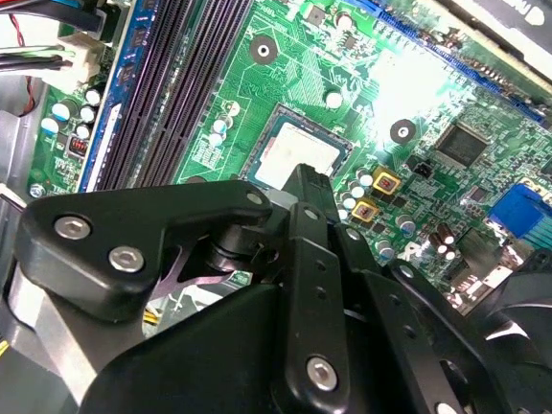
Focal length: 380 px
Okay, pixel 235,6 versus pixel 445,227: which one's closer to the camera? Reply in plain English.
pixel 235,6
From the camera, how far is pixel 208,120 in mm? Reply in plain English.
Somewhere near 183 millimetres.
What's nearer the camera in this picture, pixel 228,186 or pixel 269,374? Reply in plain English.
Going with pixel 269,374.
Is the camera more than 360 millimetres away from pixel 413,38?
No
At what distance from the camera does pixel 246,173 appear in mm? Reply in plain English.
Looks like 193 millimetres.
Judging from the image, how far is pixel 269,374 from pixel 413,38 in mm? Reply in plain English.
Somewhere around 146 millimetres.
